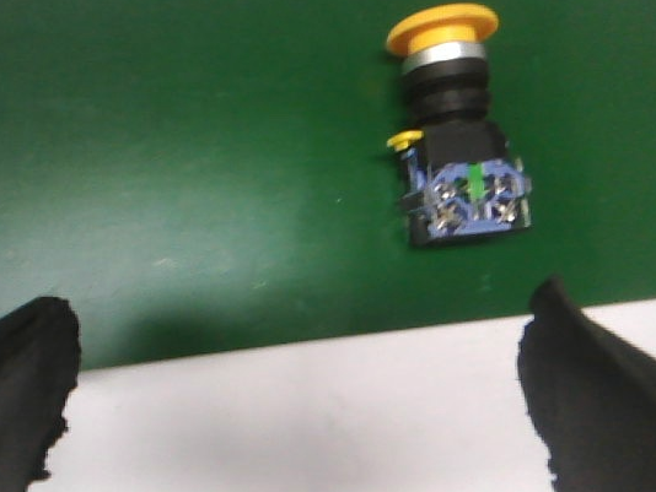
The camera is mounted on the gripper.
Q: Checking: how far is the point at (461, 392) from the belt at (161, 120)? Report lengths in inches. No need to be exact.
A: 7
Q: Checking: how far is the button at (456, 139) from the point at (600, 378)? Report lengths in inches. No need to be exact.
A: 5
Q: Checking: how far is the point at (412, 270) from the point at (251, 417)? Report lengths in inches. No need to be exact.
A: 4
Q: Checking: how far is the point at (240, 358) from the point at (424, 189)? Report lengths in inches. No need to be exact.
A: 4
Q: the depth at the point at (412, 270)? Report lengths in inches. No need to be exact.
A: 9
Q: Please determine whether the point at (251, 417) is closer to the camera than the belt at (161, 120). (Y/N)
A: N
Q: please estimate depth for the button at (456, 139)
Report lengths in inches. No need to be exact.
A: 8
